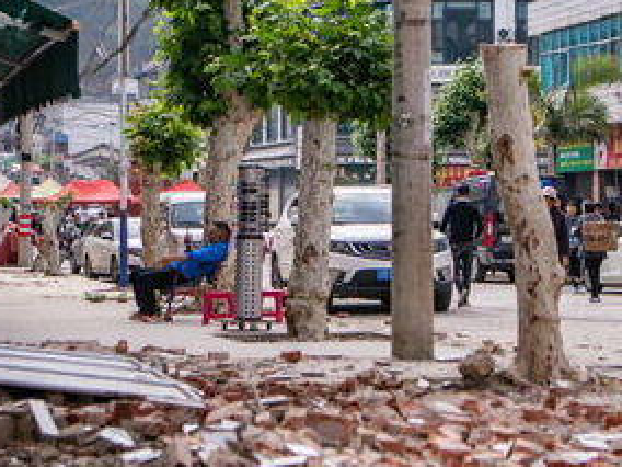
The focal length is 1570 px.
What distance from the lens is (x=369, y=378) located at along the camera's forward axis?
1060 cm

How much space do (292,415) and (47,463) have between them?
1.46 m

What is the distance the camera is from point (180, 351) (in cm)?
1333

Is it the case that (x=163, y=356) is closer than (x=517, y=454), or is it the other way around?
(x=517, y=454)

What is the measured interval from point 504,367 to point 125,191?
62.4 feet

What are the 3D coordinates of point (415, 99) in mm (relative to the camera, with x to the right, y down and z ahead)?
(826, -1061, 12427)

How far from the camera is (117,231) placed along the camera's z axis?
1354 inches

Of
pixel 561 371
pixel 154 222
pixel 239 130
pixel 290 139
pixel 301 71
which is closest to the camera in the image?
pixel 561 371

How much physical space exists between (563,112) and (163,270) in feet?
86.3

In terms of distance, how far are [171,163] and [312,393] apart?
61.2 feet

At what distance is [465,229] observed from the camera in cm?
2379

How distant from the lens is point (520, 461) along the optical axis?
6.90 m

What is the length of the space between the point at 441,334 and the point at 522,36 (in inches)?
2131

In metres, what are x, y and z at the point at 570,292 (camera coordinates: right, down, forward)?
(4.59, 1.04, 27.84)

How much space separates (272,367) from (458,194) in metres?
14.8

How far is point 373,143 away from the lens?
5841cm

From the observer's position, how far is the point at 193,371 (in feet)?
36.5

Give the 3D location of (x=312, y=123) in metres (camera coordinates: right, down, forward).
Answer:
(0.01, -1.09, 15.63)

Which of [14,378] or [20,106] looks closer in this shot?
[14,378]

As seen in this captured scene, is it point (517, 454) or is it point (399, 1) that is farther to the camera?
point (399, 1)

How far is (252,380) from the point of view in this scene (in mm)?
10529

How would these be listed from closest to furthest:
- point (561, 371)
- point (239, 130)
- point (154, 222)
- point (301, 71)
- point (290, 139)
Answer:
point (561, 371) → point (301, 71) → point (239, 130) → point (154, 222) → point (290, 139)

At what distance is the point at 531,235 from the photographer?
10.5m
